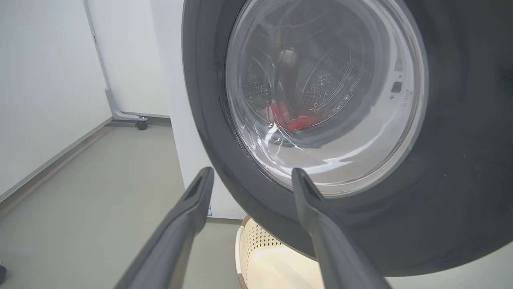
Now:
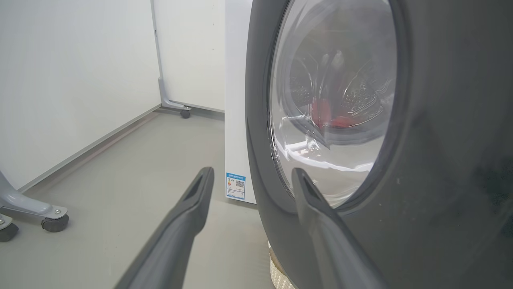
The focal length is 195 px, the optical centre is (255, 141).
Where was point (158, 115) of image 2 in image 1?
[111, 129]
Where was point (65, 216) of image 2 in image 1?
[1, 267]
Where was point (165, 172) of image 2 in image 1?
[121, 196]
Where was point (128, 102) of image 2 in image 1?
[70, 120]
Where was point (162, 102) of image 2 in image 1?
[114, 115]
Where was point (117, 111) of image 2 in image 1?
[57, 133]
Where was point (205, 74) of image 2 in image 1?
[158, 79]
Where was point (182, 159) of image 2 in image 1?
[141, 177]
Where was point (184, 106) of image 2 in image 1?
[139, 116]
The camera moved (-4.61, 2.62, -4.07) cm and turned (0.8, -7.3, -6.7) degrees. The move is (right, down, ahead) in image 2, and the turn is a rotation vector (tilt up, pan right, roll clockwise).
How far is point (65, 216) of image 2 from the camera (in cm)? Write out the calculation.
Match in image 1: (1, 267)
Lens distortion: too large to triangulate
Estimated depth ≈ 49.7 cm
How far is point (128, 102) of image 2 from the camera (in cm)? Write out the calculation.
Match in image 1: (70, 120)
Lens distortion: too large to triangulate
Estimated depth ≈ 92.2 cm
